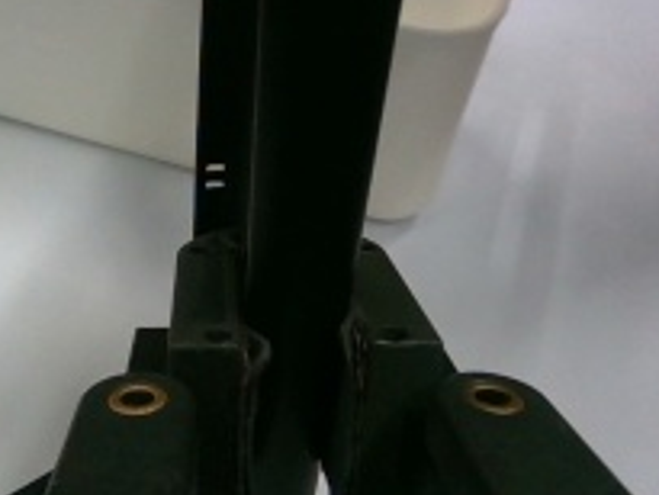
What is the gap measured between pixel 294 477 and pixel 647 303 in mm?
230

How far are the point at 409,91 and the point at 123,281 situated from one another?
0.126 meters

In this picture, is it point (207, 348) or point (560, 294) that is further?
point (560, 294)

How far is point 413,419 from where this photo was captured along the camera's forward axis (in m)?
0.080

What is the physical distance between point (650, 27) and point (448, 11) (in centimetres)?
14.8

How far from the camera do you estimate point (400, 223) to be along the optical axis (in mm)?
296

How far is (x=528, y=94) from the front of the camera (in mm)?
357

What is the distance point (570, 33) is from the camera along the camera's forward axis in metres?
0.392

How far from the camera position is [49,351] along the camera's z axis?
240mm

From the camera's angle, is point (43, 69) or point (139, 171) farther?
point (139, 171)

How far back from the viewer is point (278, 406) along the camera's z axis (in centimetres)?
8.4

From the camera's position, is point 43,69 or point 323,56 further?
point 43,69

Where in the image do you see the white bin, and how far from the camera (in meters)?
(171, 46), 0.248 meters

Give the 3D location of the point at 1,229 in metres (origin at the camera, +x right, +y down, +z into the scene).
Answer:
(-0.136, -0.008, 0.273)

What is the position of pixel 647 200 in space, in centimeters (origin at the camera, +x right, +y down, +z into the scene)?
(13.0, -1.9, 31.7)

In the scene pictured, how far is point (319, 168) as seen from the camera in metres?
0.071

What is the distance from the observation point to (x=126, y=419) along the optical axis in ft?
0.220
